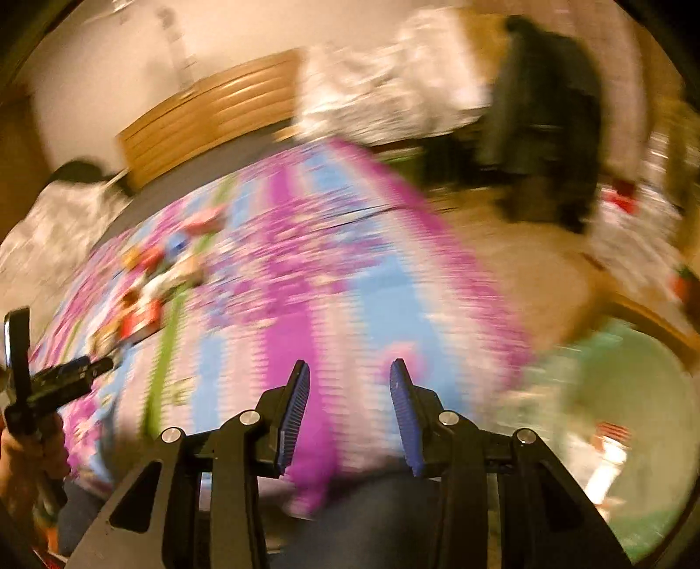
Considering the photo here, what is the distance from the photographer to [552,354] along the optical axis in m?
0.206

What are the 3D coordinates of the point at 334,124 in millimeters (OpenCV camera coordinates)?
(-63, -775, 1015)

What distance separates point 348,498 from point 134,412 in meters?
0.287

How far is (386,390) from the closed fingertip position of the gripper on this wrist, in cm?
10.8

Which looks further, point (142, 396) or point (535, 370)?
point (142, 396)

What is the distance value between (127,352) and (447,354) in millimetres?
468

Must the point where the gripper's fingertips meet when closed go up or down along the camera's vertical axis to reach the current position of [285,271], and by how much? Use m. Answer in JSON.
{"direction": "up", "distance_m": 0.074}

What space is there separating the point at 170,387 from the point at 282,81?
1.900 meters

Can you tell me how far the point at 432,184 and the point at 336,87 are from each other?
2.442 feet

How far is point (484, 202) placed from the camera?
1319 mm

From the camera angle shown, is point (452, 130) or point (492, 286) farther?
point (452, 130)

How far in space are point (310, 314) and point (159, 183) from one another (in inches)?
66.70

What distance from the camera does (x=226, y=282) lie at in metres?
0.382

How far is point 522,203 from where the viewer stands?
1.107 meters

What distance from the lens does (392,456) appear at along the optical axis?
19.4 cm

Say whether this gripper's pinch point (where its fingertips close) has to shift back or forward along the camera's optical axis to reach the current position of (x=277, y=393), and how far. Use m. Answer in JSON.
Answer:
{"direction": "back", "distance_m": 0.036}

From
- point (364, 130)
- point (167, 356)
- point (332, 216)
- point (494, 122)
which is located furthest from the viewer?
point (364, 130)

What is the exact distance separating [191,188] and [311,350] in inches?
41.22

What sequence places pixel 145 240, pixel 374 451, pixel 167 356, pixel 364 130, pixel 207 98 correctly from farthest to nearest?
1. pixel 207 98
2. pixel 364 130
3. pixel 145 240
4. pixel 167 356
5. pixel 374 451

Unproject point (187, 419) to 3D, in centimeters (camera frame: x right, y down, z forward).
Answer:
(-17.5, 13.1, 23.3)

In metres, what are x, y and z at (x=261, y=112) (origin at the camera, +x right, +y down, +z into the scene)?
(-0.588, -1.258, 1.429)

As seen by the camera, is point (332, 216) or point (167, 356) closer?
point (167, 356)

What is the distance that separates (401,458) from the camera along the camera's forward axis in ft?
0.637

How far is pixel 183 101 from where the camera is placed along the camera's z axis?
1.213 metres

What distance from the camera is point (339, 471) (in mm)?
193

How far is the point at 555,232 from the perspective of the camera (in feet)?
3.494

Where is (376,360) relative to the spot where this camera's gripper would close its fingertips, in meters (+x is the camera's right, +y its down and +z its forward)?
(0.024, 0.021, 0.115)
